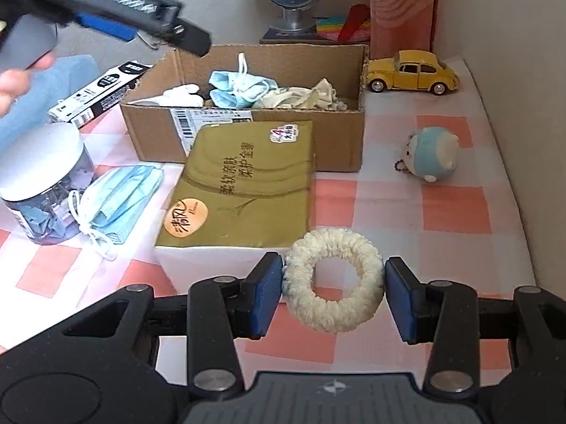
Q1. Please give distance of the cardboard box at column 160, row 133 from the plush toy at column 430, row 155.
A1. about 24.2 cm

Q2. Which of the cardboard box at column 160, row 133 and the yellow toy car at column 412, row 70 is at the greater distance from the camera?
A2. the yellow toy car

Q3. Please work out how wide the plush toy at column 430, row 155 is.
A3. about 4.7 cm

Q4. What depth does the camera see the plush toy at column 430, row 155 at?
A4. about 32.4 cm

